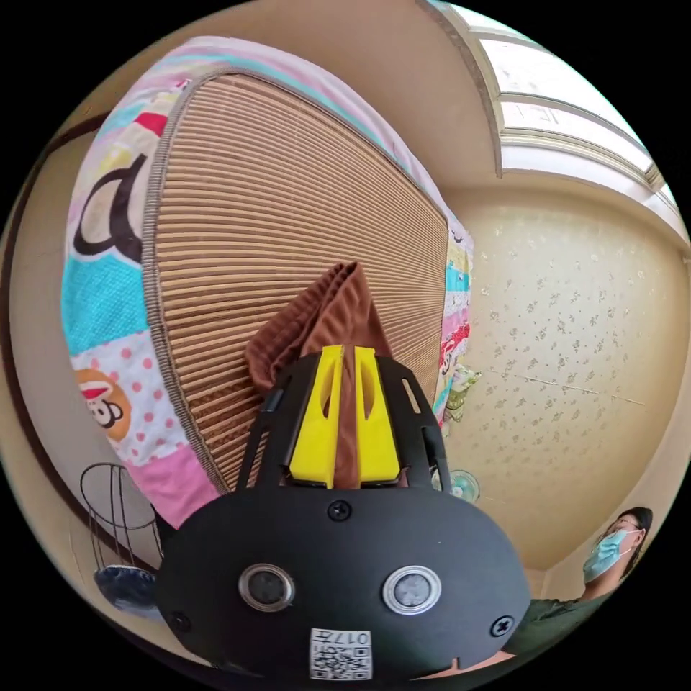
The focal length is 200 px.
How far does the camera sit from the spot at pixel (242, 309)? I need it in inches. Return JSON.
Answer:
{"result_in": 6.8}
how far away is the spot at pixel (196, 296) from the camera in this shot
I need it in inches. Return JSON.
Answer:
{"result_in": 5.3}
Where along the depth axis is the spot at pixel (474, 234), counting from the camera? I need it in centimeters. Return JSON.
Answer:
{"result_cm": 105.3}
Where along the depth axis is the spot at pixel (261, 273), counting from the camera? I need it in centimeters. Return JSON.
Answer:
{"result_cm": 18.1}
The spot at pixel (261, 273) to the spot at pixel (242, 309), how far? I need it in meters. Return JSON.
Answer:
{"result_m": 0.040}
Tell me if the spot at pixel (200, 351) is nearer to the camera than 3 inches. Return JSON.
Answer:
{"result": false}
